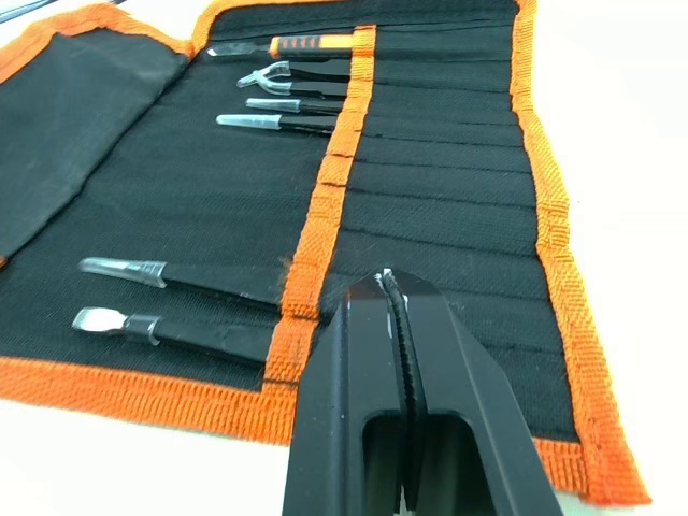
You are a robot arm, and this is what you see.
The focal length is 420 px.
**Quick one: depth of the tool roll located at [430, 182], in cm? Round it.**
14 cm

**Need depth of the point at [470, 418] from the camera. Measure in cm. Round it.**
6 cm

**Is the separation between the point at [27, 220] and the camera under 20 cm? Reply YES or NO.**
YES

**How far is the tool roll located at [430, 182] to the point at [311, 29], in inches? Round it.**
5 in

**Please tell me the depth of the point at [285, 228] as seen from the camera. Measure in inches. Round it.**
5 in

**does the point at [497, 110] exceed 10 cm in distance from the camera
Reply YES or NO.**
YES

